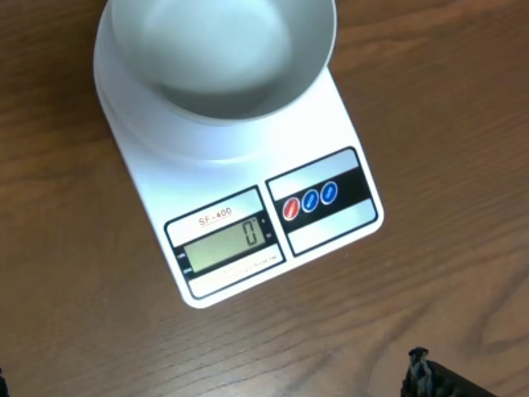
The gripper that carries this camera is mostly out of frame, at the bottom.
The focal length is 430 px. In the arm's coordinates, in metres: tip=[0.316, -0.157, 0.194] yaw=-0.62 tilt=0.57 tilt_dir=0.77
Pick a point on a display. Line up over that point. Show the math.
Display: at (238, 238)
Where the gripper would land: (169, 310)
Gap right in the picture ≈ 0.044 m
Gap up in the picture ≈ 0.049 m
Picture right, in the arm's axes = (cos(yaw), sin(yaw)) = (cos(-0.62), sin(-0.62)) = (0.814, -0.581)
Picture up, in the arm's axes = (-sin(yaw), cos(yaw)) = (0.581, 0.814)
Move = gap right × picture right + gap up × picture up = 0.044 × (0.814, -0.581) + 0.049 × (0.581, 0.814) = (0.064, 0.014) m
Target = tip + move = (0.316, -0.157) + (0.064, 0.014) = (0.380, -0.143) m
Distance to move = √(0.064² + 0.014²) = 0.066 m
Lined up already (within 0.02 m)? 0.066 ≥ 0.02, so no
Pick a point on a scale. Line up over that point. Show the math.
Scale: at (259, 196)
Where the gripper would land: (169, 310)
Gap right in the picture ≈ 0.057 m
Gap up in the picture ≈ 0.076 m
Picture right, in the arm's axes = (cos(yaw), sin(yaw)) = (cos(-0.62), sin(-0.62)) = (0.814, -0.581)
Picture up, in the arm's axes = (-sin(yaw), cos(yaw)) = (0.581, 0.814)
Move = gap right × picture right + gap up × picture up = 0.057 × (0.814, -0.581) + 0.076 × (0.581, 0.814) = (0.091, 0.029) m
Target = tip + move = (0.316, -0.157) + (0.091, 0.029) = (0.407, -0.128) m
Distance to move = √(0.091² + 0.029²) = 0.096 m
Lined up already (within 0.02 m)? 0.096 ≥ 0.02, so no
